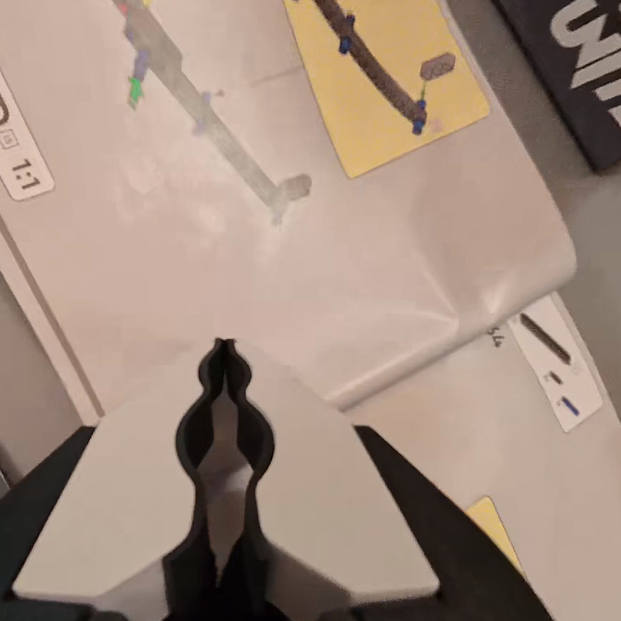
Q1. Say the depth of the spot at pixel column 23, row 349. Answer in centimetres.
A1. 12.6

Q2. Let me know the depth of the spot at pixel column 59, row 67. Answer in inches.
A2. 5.6

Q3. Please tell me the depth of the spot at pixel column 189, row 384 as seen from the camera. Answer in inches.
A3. 4.1

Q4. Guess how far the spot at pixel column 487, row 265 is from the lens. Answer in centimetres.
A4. 18.6

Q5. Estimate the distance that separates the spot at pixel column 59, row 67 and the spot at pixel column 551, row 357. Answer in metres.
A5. 0.209

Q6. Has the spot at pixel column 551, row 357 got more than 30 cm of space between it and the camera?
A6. no

